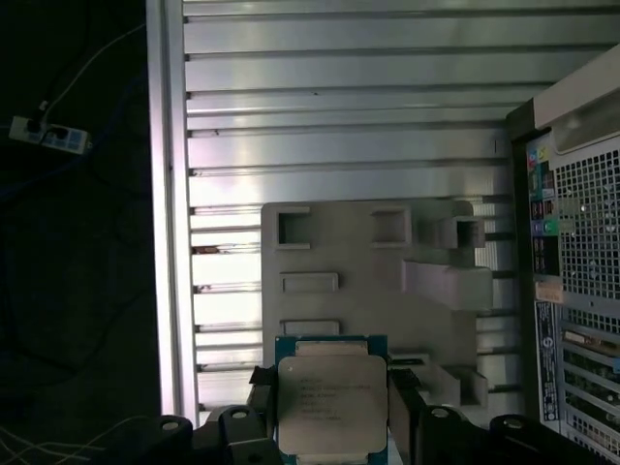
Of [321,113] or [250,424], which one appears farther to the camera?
[321,113]

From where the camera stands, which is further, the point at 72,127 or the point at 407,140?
the point at 72,127

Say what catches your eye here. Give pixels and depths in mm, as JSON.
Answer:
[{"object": "cpu", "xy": [331, 408], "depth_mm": 143}]

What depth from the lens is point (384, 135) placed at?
397 mm

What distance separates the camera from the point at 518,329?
1.303 ft

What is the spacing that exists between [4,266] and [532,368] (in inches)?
55.67

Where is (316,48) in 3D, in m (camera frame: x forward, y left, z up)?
(0.397, -0.007, 0.196)

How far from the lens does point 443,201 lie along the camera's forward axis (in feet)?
1.288

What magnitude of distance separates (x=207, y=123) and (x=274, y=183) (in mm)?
92

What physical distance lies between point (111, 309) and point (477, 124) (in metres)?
1.171

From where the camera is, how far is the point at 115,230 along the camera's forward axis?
1.191 metres

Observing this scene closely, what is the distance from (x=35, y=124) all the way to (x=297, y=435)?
139.3cm

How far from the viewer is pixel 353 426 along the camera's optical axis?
0.471 feet

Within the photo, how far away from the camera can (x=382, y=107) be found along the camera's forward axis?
39.8cm

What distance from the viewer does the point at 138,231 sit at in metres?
1.194

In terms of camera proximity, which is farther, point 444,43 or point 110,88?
point 110,88

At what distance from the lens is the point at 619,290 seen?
284mm

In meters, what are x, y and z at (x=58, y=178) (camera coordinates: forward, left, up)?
(1.185, 0.785, 0.183)
